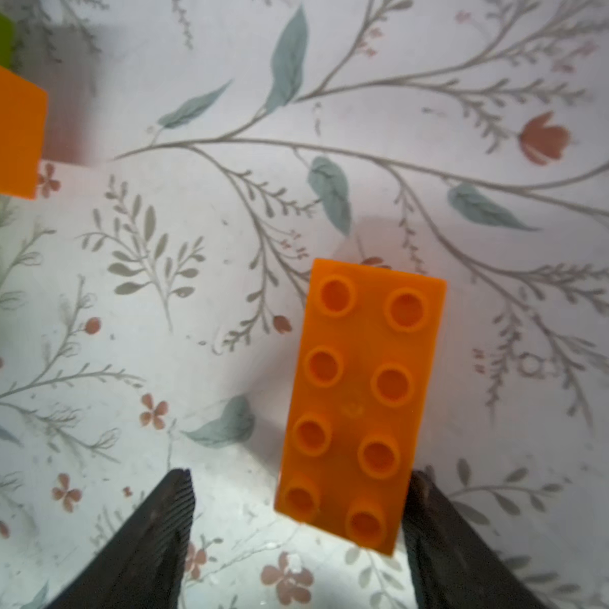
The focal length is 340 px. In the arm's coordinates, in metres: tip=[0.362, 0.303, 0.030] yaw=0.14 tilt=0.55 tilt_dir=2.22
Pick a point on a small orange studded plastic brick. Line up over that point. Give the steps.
Small orange studded plastic brick: at (373, 311)
Spot straight below the gripper: (299, 492)
Error right in the image ≈ 0.021 m
Error up in the image ≈ 0.048 m
Image right, in the arm's axes = (cos(yaw), sin(yaw)) = (cos(0.14), sin(0.14)) = (0.990, 0.140)
Image up, in the arm's axes = (-sin(yaw), cos(yaw)) = (-0.140, 0.990)
Move = error right × image right + error up × image up = 0.021 × (0.990, 0.140) + 0.048 × (-0.140, 0.990) = (0.014, 0.050) m
New position = tip + move = (0.362, 0.303) + (0.014, 0.050) = (0.376, 0.353) m
Distance to move = √(0.014² + 0.050²) = 0.052 m
Lined up to begin with (within 0.02 m)? 0.052 ≥ 0.02, so no
